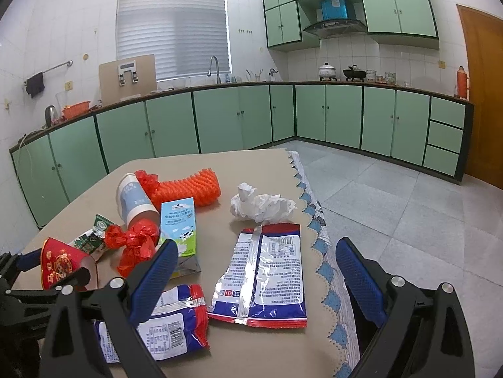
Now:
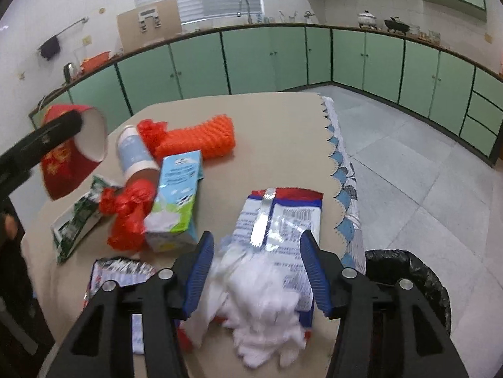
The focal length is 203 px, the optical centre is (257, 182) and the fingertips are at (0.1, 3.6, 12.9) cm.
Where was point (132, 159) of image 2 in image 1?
[135, 202]
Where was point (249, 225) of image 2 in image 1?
[245, 250]
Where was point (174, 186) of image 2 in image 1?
[175, 226]
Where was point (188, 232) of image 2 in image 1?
[194, 257]
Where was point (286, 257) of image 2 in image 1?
[277, 270]
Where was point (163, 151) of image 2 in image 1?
[159, 198]
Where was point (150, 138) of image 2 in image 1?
[146, 187]
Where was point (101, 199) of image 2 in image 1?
[106, 235]
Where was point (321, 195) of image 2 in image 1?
[298, 226]
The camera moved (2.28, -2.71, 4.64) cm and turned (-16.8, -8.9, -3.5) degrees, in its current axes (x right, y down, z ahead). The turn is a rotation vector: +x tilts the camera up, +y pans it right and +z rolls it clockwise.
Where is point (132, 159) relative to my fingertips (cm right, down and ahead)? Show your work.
Same point in image 1: (135, 202)
Lens distortion: large, but it has little effect on this depth
Without the rotation = (135, 202) rotated by (16.8, 8.9, 3.5) degrees = (174, 136)
Parallax in x = 174 - 132 = 42 px
Pixels from centre = 174 - 257 = -83 px
Depth = (focal length × move right - pixels from centre × move ahead) / parallax = (203 × 2.28 - (-83) × 4.64) / 42 = (462.84 - (-385.12)) / 42 = 847.96 / 42 = 20.2 cm
Right of the camera ≈ -14.6 cm
Down from the camera ≈ -2.7 cm
Offset = (right, down, depth) - fingertips = (-14.6, -2.7, 20.2) - (0.1, 3.6, 12.9) = (-14.7, -6.3, 7.3) cm
Would the fingertips close on that exact spot? no
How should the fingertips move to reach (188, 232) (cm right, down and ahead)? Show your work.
Same point in image 1: (194, 257)
Lens distortion: too large to triangulate
Estimated depth ≈ 15.3 cm
Right of the camera ≈ -5.6 cm
Down from the camera ≈ 4.0 cm
Offset = (right, down, depth) - fingertips = (-5.6, 4.0, 15.3) - (0.1, 3.6, 12.9) = (-5.7, 0.4, 2.4) cm
Would the fingertips close on that exact spot? no
